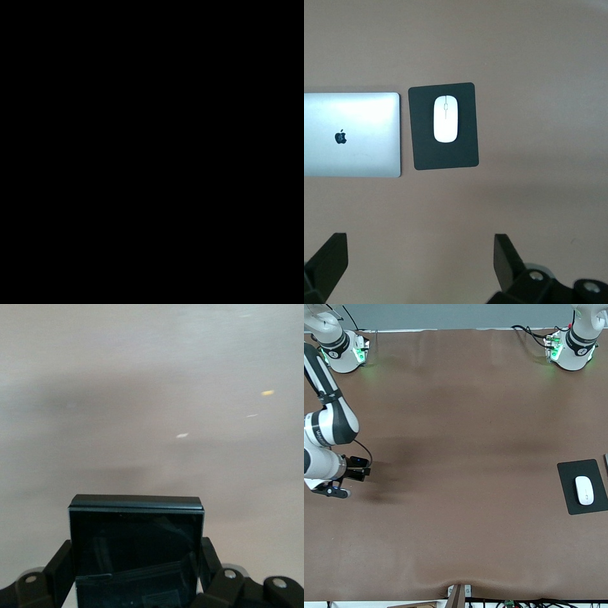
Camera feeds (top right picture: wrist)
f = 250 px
the mat at x=444, y=156 width, estimated:
16 cm
the mat at x=444, y=156 camera range:
63 cm
